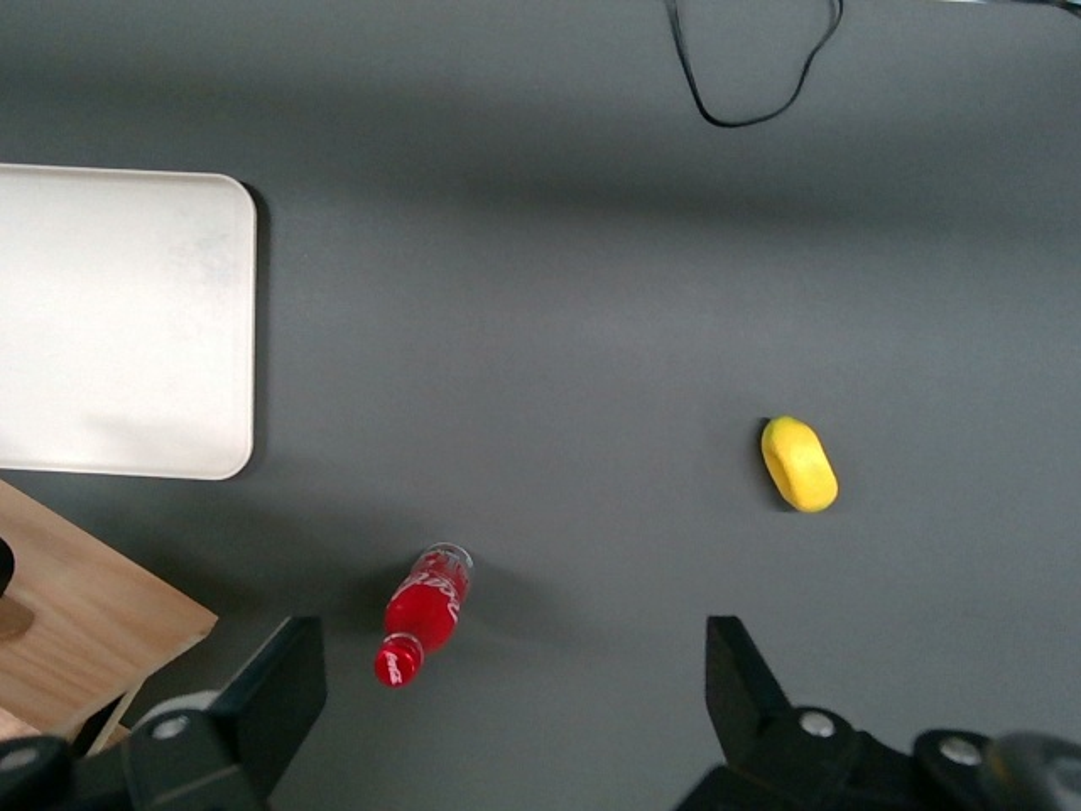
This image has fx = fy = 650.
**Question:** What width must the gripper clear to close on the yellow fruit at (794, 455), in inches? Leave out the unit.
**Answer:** 2

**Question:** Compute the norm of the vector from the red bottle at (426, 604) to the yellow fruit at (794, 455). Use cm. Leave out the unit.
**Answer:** 32

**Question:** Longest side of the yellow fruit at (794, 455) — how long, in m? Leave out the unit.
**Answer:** 0.08

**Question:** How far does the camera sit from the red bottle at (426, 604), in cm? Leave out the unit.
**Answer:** 47

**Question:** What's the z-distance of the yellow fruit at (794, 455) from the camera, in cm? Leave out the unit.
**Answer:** 54

